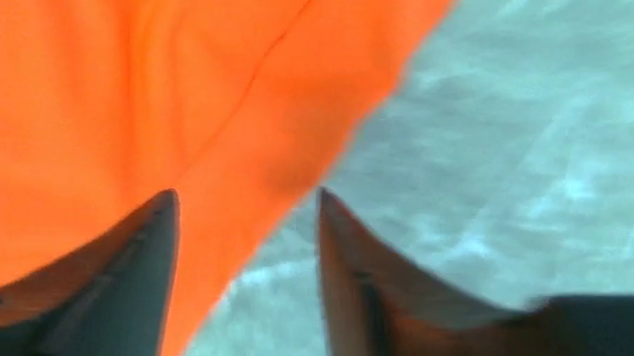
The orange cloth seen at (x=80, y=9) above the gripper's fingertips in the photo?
Yes.
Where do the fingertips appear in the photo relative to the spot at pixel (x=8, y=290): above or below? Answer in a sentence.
The fingertips appear above the spot at pixel (x=8, y=290) in the photo.
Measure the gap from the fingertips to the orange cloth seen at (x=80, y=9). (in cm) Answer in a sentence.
The gap between the jaw tips and the orange cloth seen at (x=80, y=9) is about 10.3 cm.
